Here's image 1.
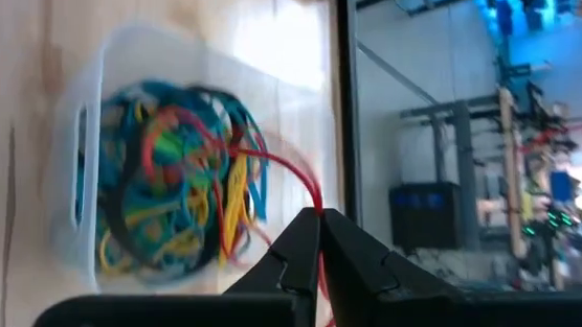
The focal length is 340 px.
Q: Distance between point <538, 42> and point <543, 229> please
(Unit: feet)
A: Roughly 6.9 ft
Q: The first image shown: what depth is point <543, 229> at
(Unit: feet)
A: Roughly 8.6 ft
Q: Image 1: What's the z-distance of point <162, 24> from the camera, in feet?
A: Roughly 0.9 ft
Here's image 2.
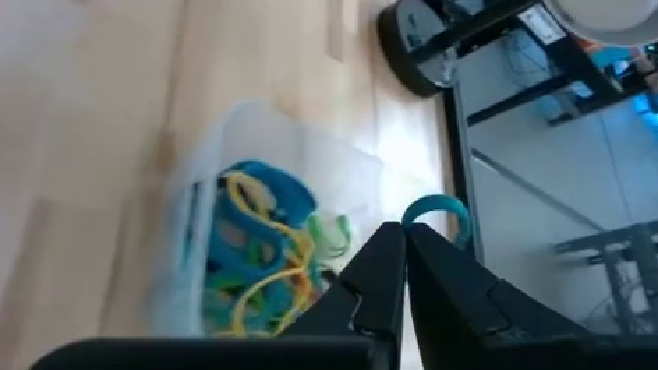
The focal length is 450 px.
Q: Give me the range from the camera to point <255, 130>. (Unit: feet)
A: Roughly 1.2 ft
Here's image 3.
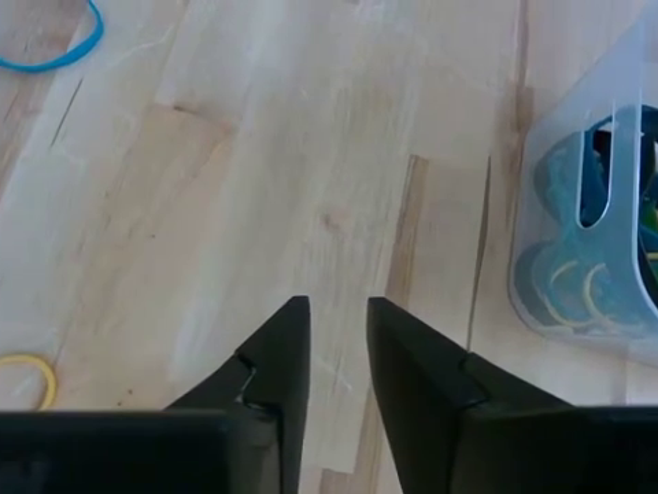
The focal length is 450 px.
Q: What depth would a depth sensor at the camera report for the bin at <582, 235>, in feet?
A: Roughly 0.6 ft
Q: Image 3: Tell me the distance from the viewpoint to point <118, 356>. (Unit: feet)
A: Roughly 0.6 ft
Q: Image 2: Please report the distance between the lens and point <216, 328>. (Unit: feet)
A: Roughly 0.9 ft
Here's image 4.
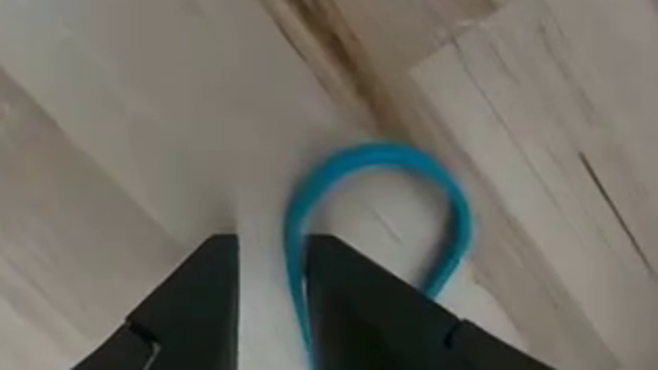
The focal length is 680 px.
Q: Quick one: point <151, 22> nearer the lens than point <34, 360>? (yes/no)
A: Yes
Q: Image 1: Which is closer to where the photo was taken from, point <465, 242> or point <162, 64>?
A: Point <162, 64>
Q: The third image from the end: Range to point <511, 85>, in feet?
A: Roughly 9.9 ft
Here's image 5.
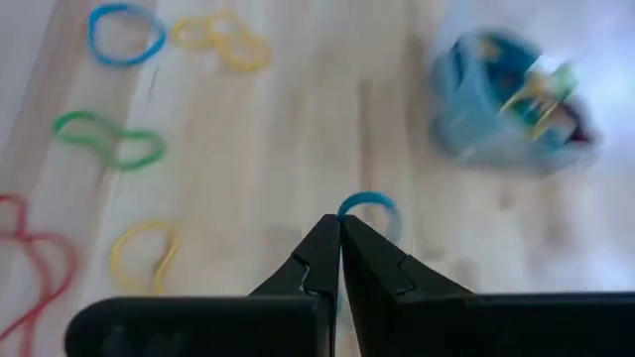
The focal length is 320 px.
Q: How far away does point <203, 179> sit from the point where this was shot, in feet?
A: Roughly 0.8 ft
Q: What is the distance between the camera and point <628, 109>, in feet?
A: Roughly 1.1 ft
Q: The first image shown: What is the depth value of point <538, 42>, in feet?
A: Roughly 11.7 ft
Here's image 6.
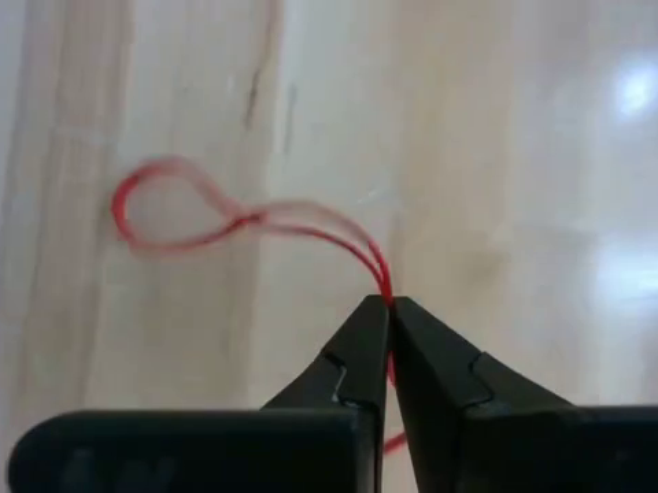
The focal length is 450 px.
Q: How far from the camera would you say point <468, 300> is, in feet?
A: Roughly 0.5 ft
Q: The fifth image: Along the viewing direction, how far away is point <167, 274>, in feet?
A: Roughly 0.7 ft
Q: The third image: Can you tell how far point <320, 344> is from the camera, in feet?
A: Roughly 0.7 ft
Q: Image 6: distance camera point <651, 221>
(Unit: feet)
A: Roughly 0.6 ft
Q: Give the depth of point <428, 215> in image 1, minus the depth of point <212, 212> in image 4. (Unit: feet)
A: 7.7 ft
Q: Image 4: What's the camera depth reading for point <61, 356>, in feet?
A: Roughly 0.4 ft
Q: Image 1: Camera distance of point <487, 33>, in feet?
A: Roughly 13.1 ft
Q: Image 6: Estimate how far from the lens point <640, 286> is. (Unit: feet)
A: Roughly 0.6 ft
